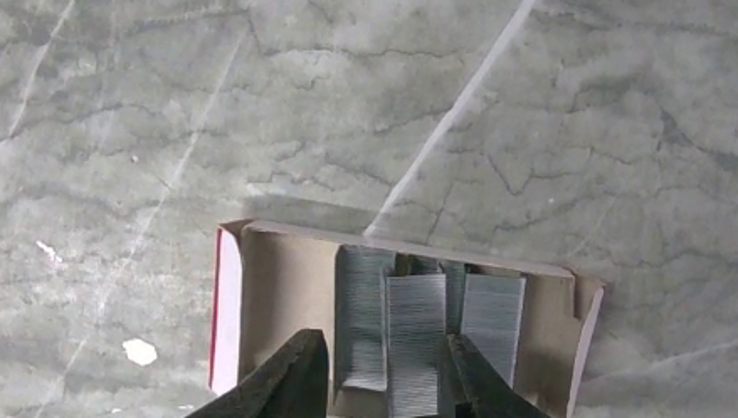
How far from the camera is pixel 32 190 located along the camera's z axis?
162 mm

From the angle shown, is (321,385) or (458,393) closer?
(458,393)

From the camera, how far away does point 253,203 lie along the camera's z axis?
0.16 metres

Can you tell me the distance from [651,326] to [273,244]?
0.08 m

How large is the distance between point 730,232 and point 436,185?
6.1cm

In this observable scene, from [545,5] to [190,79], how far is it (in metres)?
0.07

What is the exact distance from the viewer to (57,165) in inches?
6.29

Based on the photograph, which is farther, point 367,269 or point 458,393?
point 367,269

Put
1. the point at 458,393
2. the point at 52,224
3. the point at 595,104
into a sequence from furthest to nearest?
the point at 52,224
the point at 595,104
the point at 458,393

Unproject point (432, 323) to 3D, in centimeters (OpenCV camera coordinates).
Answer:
(1.4, 2.5, 15.5)

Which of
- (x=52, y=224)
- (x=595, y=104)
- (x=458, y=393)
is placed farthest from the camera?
(x=52, y=224)

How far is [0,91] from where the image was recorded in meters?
0.16

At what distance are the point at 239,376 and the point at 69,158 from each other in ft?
0.20

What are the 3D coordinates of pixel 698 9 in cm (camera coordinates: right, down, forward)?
(6.1, -3.7, 13.5)

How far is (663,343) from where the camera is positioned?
15.3 cm

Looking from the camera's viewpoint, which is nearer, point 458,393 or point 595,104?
point 458,393

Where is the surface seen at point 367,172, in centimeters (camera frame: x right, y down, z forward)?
(0.0, -0.7, 15.1)

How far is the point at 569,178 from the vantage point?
0.15 metres

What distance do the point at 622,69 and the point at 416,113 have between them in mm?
41

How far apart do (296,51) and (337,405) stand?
0.08 metres

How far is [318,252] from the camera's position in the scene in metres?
0.16

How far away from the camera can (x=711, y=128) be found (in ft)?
0.46

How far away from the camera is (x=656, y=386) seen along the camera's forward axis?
15.6 cm
